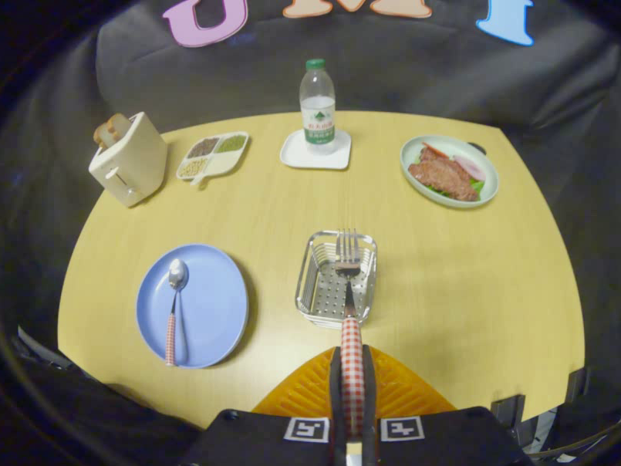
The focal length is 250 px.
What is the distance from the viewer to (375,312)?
312mm

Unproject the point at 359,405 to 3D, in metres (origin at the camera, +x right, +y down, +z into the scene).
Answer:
(0.017, 0.082, 0.081)

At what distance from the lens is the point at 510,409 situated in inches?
6.87

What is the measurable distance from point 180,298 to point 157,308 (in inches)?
2.08

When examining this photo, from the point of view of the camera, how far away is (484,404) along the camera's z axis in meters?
0.201

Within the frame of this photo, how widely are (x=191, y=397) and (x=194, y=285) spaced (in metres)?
0.201

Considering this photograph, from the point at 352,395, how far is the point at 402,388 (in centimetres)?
2.2

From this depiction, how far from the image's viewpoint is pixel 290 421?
6.0 centimetres

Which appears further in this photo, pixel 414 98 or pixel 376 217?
pixel 414 98

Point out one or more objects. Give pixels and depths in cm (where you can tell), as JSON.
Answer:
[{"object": "wire cutlery holder", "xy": [335, 279]}, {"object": "white coaster", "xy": [311, 160], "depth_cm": 48.8}]

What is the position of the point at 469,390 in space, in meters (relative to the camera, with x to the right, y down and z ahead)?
(0.201, 0.240, 0.222)

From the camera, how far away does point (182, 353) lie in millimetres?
296

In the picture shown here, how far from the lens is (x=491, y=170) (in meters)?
0.401

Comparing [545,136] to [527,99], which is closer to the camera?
[527,99]

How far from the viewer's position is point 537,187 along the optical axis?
39.9cm

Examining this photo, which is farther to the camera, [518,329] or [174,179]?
[174,179]

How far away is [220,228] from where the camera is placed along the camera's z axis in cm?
42.6

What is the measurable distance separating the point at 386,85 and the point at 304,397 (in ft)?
2.371
